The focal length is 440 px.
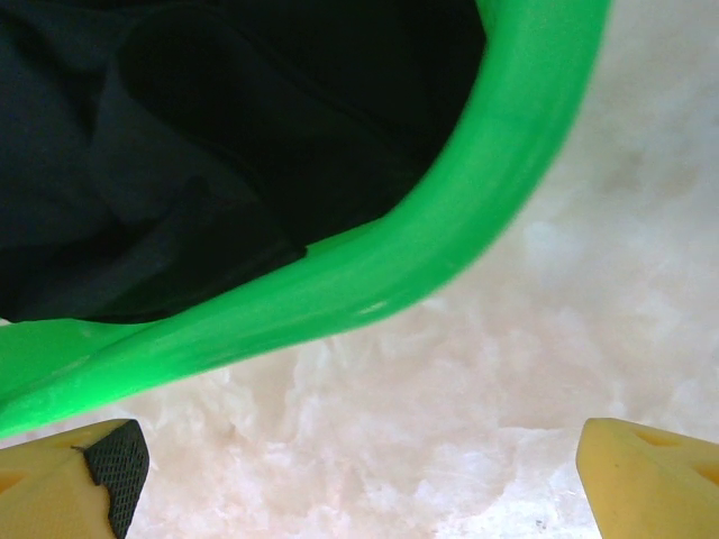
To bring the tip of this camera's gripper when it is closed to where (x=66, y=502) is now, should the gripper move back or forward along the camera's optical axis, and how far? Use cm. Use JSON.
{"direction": "back", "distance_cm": 2.2}

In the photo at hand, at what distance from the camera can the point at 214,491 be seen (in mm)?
262

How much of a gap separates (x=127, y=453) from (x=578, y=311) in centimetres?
14.1

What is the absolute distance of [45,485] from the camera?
0.219ft

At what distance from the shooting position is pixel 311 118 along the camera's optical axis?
0.148 meters

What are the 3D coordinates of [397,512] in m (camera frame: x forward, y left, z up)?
(0.199, -0.017, -0.108)

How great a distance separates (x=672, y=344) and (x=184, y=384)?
244mm

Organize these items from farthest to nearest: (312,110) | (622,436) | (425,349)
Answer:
(425,349) → (312,110) → (622,436)

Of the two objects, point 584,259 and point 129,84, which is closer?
point 129,84

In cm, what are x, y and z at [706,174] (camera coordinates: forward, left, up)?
(13.1, -10.4, 3.0)

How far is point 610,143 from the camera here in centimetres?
14.3

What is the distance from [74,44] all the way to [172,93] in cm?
4.6

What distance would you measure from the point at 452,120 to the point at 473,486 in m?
0.144

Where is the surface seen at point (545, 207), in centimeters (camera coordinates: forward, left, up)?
(15.5, -6.5, 2.4)

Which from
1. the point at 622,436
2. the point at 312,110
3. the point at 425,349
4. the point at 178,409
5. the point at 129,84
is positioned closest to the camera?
the point at 622,436

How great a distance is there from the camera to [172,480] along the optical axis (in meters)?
0.281

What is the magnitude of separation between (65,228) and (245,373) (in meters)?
0.111

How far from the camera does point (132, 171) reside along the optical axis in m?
0.140

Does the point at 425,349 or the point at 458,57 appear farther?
the point at 425,349

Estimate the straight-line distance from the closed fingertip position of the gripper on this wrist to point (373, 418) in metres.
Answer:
0.111

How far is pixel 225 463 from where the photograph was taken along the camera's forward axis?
0.254 meters

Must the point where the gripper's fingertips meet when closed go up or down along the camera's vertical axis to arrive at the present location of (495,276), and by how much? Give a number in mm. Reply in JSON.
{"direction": "up", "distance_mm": 34}

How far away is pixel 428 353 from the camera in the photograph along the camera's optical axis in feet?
0.600

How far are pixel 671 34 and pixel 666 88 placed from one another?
1.6cm

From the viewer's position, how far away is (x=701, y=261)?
13.4 centimetres

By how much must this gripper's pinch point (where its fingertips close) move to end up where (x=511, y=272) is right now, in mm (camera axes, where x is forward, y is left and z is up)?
(70, -55, 36)

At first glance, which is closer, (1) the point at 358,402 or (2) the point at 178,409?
(1) the point at 358,402
